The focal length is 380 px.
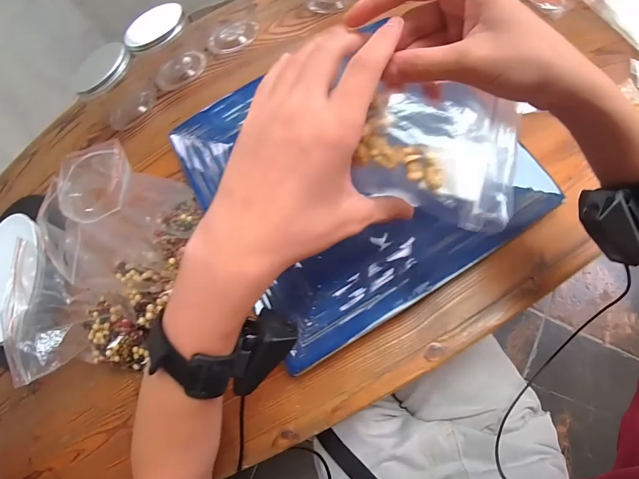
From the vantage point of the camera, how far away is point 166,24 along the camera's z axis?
393 millimetres

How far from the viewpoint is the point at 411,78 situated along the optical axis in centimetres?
21.2

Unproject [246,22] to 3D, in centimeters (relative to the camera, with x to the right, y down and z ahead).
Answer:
(-11.5, -32.5, 49.9)

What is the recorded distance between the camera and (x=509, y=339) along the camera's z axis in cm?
97.7

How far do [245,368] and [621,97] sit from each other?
12.04 inches

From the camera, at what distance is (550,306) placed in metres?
0.993

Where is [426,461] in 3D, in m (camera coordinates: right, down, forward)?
(0.122, 0.260, 0.382)

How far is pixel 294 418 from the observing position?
32.1 centimetres

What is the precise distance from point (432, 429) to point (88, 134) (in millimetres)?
624

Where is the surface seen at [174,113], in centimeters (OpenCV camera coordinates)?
(-19.7, -17.4, 47.4)

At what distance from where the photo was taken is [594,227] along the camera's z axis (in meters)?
0.203

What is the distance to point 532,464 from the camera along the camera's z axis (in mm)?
344

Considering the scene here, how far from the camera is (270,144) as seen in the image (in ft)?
0.674

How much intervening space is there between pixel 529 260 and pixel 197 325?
0.301 meters

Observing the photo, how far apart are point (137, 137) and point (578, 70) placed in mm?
499

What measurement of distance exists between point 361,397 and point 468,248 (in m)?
0.168

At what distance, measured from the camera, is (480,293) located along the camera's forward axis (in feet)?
1.081
